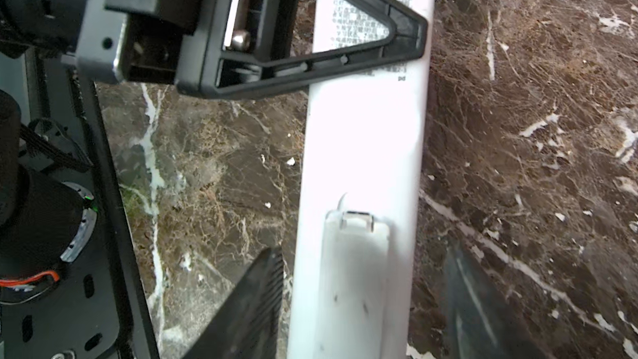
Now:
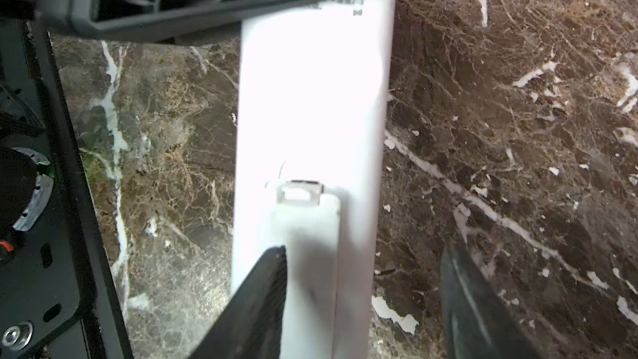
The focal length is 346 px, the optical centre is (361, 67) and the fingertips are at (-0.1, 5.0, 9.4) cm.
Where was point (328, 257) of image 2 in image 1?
[379, 277]
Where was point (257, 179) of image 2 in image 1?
[319, 210]
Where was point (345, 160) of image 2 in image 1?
[390, 195]
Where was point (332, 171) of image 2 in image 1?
[380, 204]
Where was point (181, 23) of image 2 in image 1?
[274, 88]
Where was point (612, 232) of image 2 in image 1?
[616, 276]
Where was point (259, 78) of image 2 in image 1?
[325, 132]
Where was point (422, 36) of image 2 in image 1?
[435, 87]
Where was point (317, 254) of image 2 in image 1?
[370, 275]
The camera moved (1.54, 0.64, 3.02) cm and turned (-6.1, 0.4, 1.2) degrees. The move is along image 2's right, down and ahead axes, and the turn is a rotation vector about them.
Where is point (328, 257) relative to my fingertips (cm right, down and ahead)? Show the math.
Same point in image 1: (379, 277)
Lens distortion: small
Corrected for the turn = (379, 277) rotated by (6.1, -0.4, -1.2) degrees = (379, 229)
Disparity in x = 379 − 328 = 51 px
Pixels from centre = 379 − 361 = 18 px
Depth = (focal length × move right − pixels from centre × move ahead) ÷ disparity = (346 × 1.54 − 18 × 3.02) ÷ 51 = (532.84 − 54.36) ÷ 51 = 478.48 ÷ 51 = 9.4 cm
Right of the camera ≈ -0.9 cm
Down from the camera ≈ 4.8 cm
Offset = (right, down, depth) − fingertips = (-0.9, 4.8, 9.4) − (-0.1, 5.0, 9.4) = (-0.8, -0.2, 0.0) cm
Between the fingers? yes
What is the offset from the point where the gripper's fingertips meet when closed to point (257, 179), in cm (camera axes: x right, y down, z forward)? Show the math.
Same point in image 1: (319, 210)
Lens distortion: small
Corrected for the turn = (319, 210) rotated by (6.1, -0.4, -1.2) degrees = (321, 169)
Disparity in x = 321 − 257 = 64 px
Pixels from centre = 321 − 361 = -40 px
Depth = (focal length × move right − pixels from centre × move ahead) ÷ disparity = (346 × 1.54 − (-40) × 3.02) ÷ 64 = (532.84 − (-120.8)) ÷ 64 = 653.64 ÷ 64 = 10.2 cm
Right of the camera ≈ -3.1 cm
Down from the camera ≈ 3.1 cm
Offset = (right, down, depth) − fingertips = (-3.1, 3.1, 10.2) − (-0.1, 5.0, 9.4) = (-3.0, -1.9, 0.8) cm
Between the fingers? no
